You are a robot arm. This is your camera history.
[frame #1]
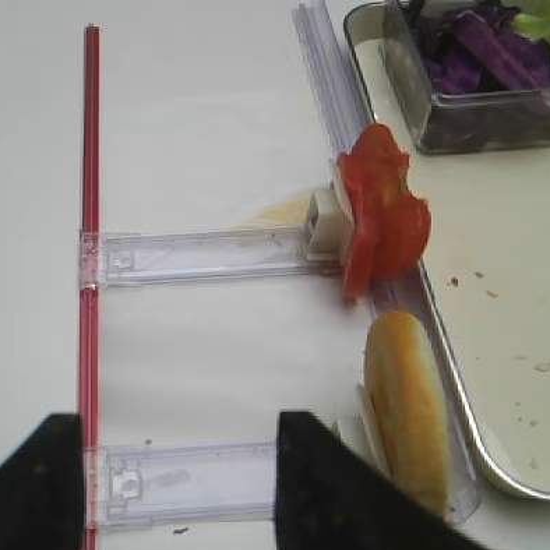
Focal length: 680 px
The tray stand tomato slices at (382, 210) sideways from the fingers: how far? 11.2 centimeters right
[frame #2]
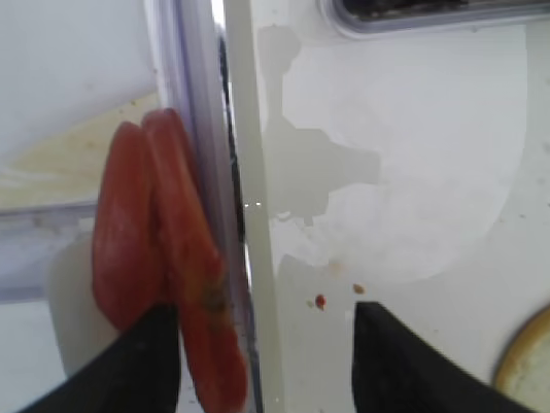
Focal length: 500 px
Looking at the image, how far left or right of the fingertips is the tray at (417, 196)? 5.5 centimeters right
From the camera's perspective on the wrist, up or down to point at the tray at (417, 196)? Up
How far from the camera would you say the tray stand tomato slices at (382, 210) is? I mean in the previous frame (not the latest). Approx. 36.6 centimeters
